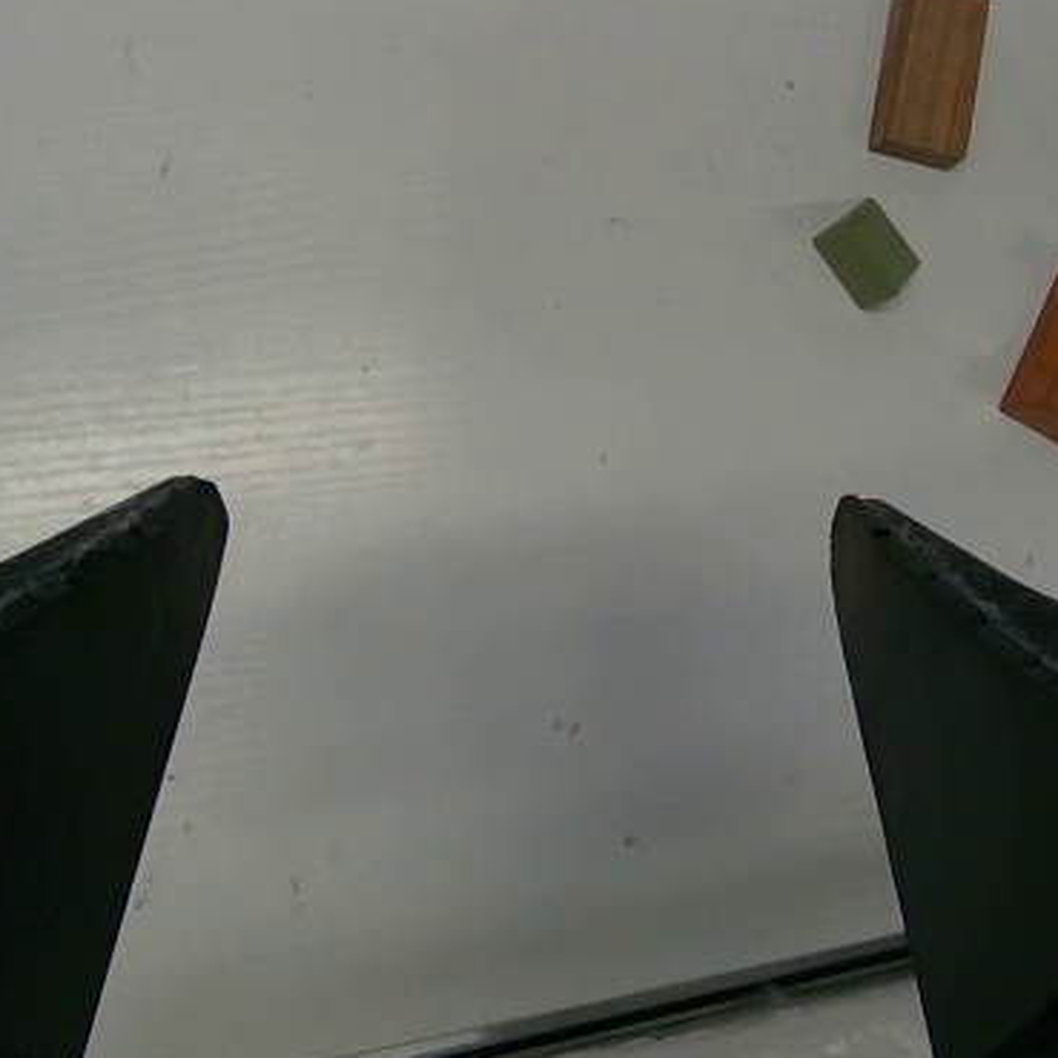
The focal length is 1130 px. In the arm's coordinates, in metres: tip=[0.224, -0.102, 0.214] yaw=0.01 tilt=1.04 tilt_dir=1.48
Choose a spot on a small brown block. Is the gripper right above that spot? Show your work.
Small brown block: pixel (930, 41)
Going straight down, the gripper lands at: (433, 540)
Offset right in the picture ~ 0.160 m
Offset up in the picture ~ 0.166 m
Picture right, in the arm's axes = (cos(yaw), sin(yaw)) = (cos(0.01), sin(0.01)) = (1.000, 0.010)
Picture up, in the arm's axes = (-sin(yaw), cos(yaw)) = (-0.010, 1.000)
Move = offset right * picture right + offset up * picture up = 0.160 * (1.000, 0.010) + 0.166 * (-0.010, 1.000) = (0.158, 0.168) m
New position = tip + move = (0.224, -0.102) + (0.158, 0.168) = (0.382, 0.066) m
Distance to move = sqrt(0.158**2 + 0.168**2) = 0.231 m
Lined up (within 0.02 m)? 0.231 >= 0.02, so no
